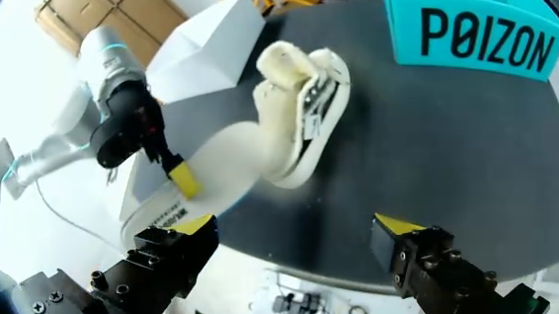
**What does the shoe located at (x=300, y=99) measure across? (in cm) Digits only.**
12.2

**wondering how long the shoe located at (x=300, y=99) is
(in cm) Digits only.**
19.5

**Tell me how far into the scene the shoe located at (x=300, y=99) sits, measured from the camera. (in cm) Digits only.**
26.8

